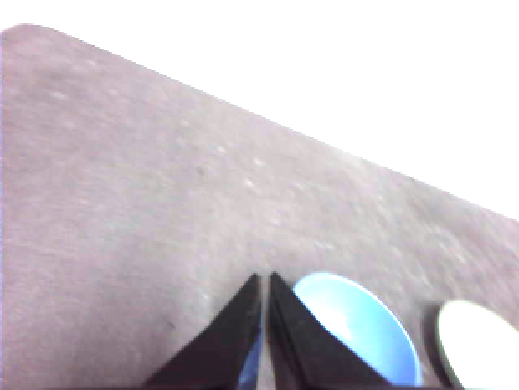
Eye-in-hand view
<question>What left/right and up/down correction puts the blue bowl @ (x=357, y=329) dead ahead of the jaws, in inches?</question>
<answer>Adjust 3.7 inches right and 7.6 inches down.</answer>
